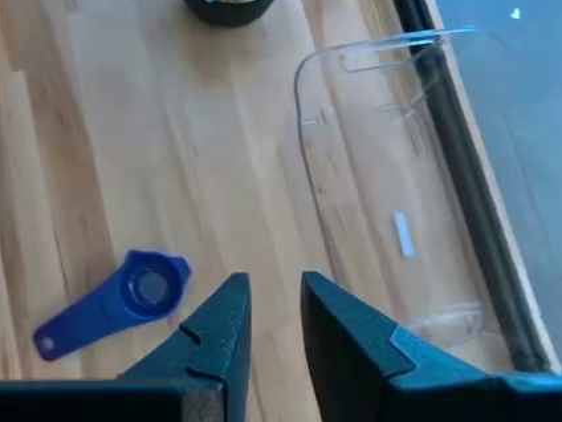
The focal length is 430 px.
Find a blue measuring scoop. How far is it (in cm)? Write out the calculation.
Location: (118, 301)
Endpoints: (38, 326), (189, 268)
Apparent span = √((189 − 38)² + (326 − 268)²) = 162 px
Real span ≈ 12.7 cm
Distance from the camera = focal length × real span ÷ apparent span = 430 × 12.7 ÷ 162 = 33.7 cm
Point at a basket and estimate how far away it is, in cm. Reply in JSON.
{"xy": [300, 109], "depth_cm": 40.4}
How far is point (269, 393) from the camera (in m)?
0.36
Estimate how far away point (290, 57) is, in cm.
41.3
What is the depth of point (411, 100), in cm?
42.0
